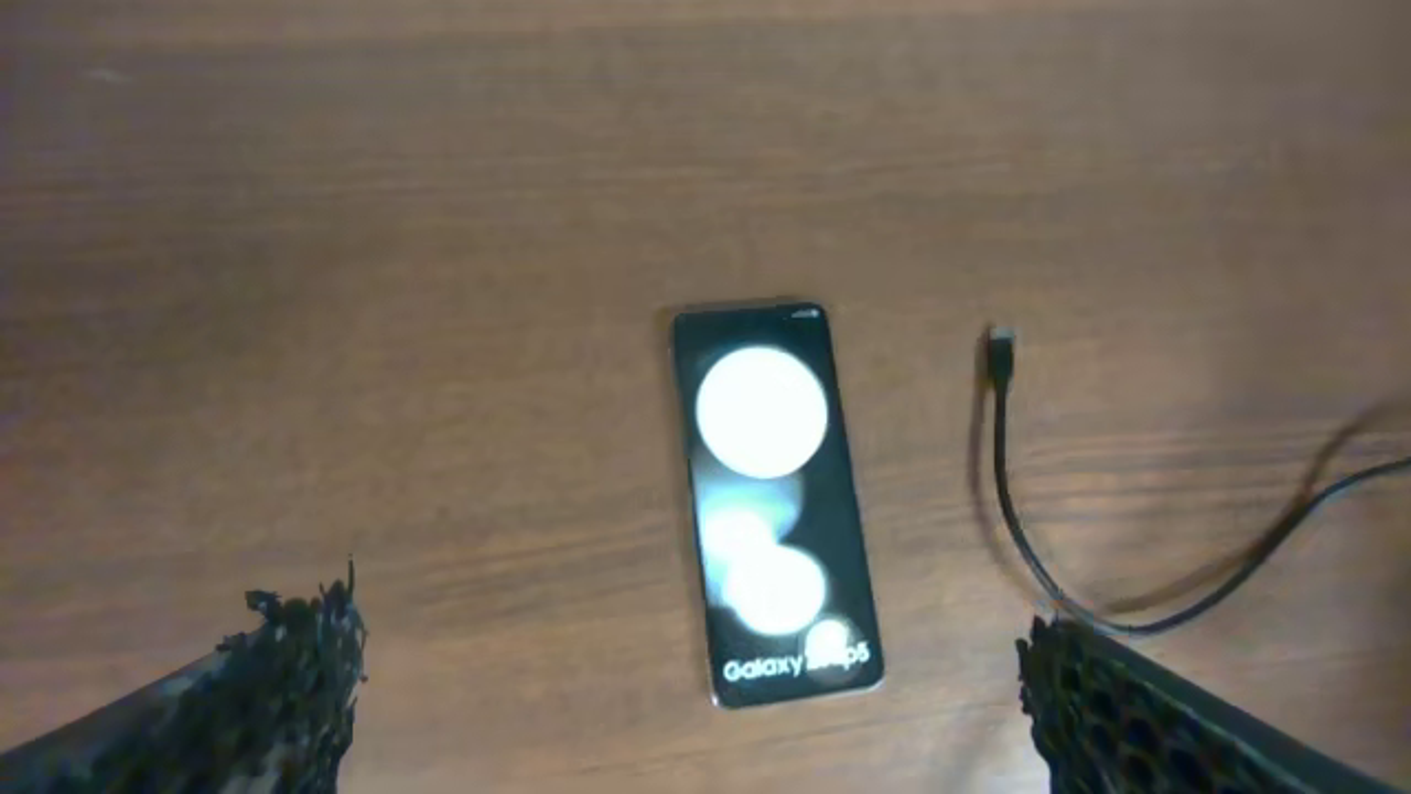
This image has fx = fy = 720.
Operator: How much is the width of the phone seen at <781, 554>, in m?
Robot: It's about 0.069 m across.
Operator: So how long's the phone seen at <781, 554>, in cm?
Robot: It comes to about 16.4 cm.
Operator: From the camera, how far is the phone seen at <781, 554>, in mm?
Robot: 295 mm.
